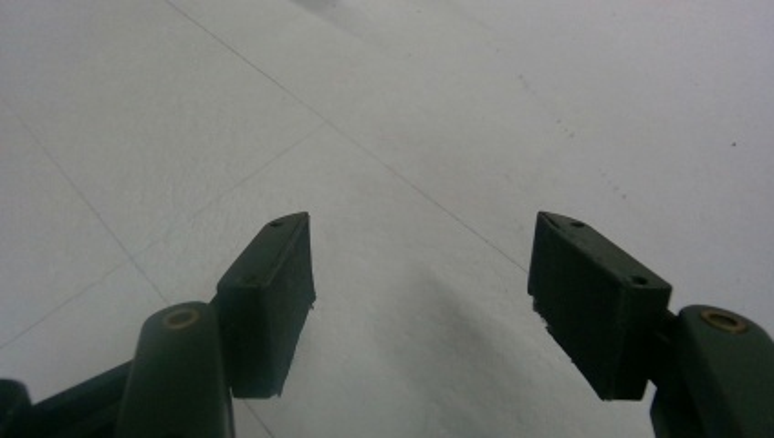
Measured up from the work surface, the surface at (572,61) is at 0 cm.
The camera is 13 cm above the work surface.
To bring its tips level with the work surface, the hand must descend 3 cm.
